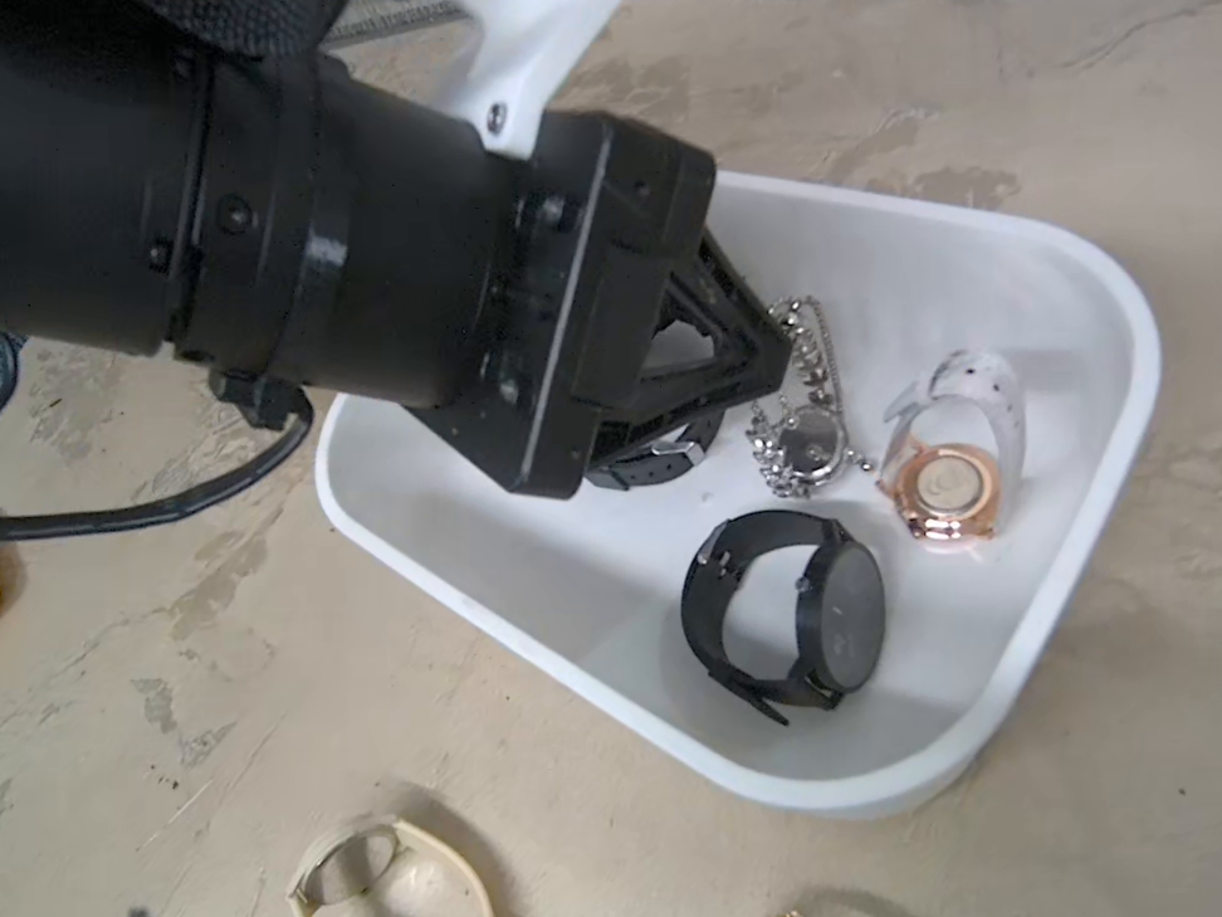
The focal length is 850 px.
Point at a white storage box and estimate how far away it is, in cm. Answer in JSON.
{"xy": [922, 277], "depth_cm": 26.7}
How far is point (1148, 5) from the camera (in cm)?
34.1
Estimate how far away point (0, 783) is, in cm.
40.2
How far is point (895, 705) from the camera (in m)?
0.250
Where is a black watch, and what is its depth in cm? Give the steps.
Position in the image: (837, 606)
Edge pixels: (700, 548), (873, 669)
Size in pixels = √((873 - 700)² + (669 - 548)²) = 211 px
Physical size ≈ 6.3 cm
Distance = focal length × physical size / size in pixels = 850 × 6.3 / 211 = 25.4 cm
